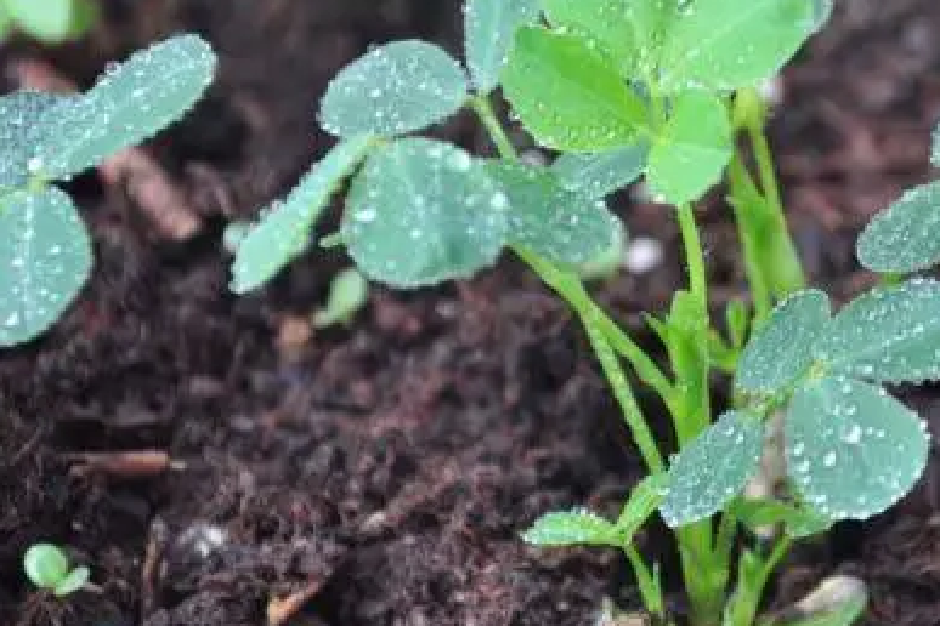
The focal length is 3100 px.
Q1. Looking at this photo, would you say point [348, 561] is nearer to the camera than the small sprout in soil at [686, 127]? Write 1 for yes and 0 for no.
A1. 0

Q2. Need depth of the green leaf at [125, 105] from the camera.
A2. Around 38.4 centimeters.

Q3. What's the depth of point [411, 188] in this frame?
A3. Around 36.4 centimeters.

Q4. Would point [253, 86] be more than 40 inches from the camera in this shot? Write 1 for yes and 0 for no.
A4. 0

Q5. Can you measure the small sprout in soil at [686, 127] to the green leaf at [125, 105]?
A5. Around 7.0 centimeters.

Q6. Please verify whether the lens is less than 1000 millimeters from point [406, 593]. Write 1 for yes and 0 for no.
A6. 1

